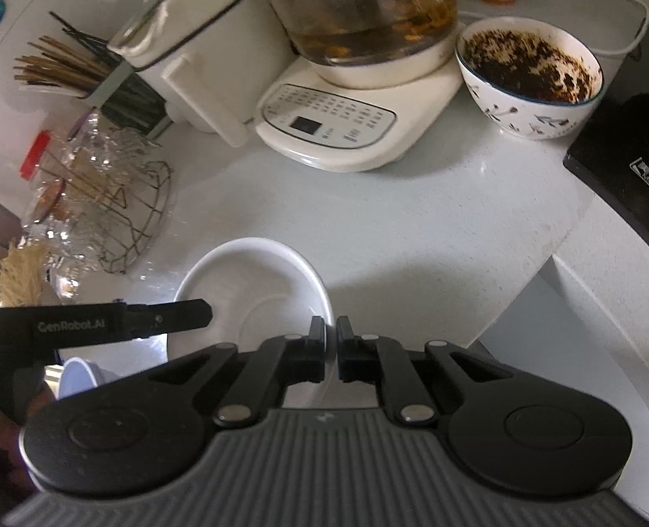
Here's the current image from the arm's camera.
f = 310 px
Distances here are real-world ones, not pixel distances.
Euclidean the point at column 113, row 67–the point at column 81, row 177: 7.6 inches
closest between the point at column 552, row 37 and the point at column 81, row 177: the point at column 552, row 37
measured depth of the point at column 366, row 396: 7.3 inches
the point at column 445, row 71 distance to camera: 8.2 inches
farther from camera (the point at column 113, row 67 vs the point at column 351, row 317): the point at column 113, row 67
